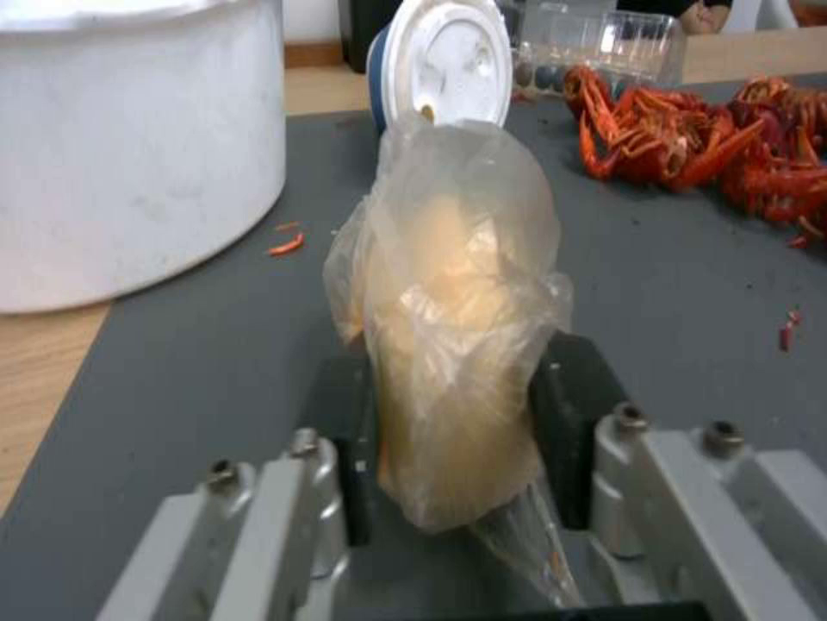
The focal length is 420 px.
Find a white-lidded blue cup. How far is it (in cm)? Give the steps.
Position in the image: (440, 59)
Endpoints: (367, 67), (510, 60)
Size in pixels = √((510 - 367)² + (67 - 60)²) = 143 px
Real size ≈ 9.2 cm
Depth = focal length × real size / size in pixels = 420 × 9.2 / 143 = 27.0 cm
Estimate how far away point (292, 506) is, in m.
0.069
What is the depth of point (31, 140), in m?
0.146
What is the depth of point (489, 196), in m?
0.109
